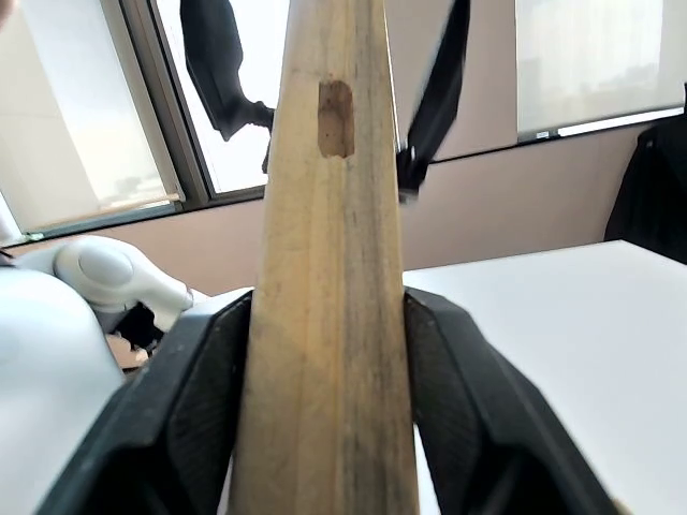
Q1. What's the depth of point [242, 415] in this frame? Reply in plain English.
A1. 7.8 cm from the camera.

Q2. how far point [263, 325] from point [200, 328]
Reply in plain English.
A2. Around 1.8 cm.

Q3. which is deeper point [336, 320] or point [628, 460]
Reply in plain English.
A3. Point [628, 460] is the more distant one.

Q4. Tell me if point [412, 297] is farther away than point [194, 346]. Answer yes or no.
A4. yes

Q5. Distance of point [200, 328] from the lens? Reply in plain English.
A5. About 6.9 cm from the camera.

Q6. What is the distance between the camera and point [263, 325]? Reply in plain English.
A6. I'd say 8.4 cm.

